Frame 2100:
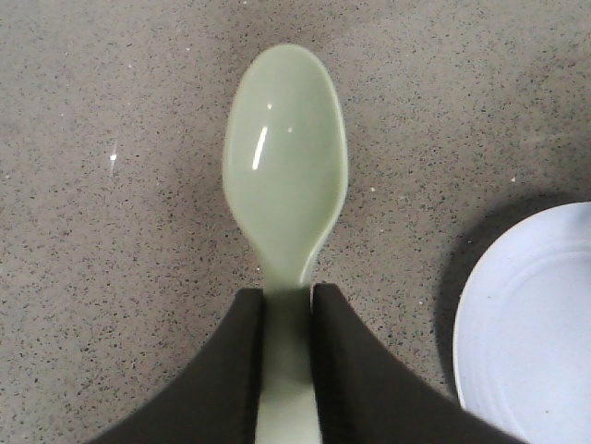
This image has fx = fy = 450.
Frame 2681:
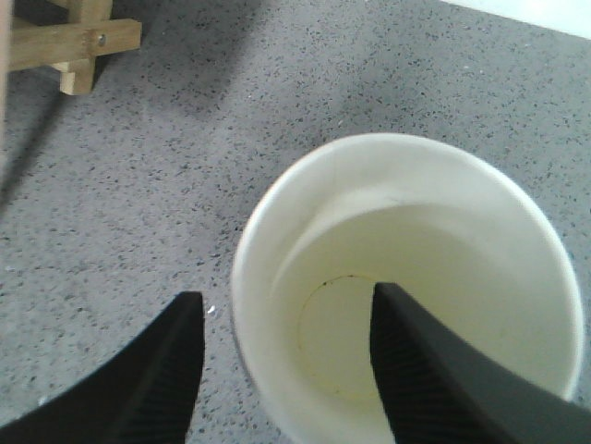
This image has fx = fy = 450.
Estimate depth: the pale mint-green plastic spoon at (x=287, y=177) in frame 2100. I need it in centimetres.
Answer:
13.1 cm.
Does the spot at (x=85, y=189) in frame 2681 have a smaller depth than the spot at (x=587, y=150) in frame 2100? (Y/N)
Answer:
Y.
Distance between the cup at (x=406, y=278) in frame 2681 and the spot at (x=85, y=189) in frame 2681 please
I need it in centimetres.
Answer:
19.6 cm.
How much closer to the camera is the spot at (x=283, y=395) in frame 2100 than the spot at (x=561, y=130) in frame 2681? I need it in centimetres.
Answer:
16.6 cm.
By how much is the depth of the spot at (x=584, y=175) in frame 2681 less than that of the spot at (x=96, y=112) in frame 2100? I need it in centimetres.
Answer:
11.6 cm.
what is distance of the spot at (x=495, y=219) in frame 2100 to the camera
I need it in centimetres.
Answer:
35.0 cm.
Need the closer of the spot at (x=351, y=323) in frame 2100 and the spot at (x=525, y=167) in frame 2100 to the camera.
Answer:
The spot at (x=351, y=323) in frame 2100.
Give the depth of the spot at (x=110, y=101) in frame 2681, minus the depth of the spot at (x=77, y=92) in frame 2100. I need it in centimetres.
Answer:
-8.9 cm.
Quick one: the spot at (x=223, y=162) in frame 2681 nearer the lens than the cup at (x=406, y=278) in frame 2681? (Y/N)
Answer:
N.
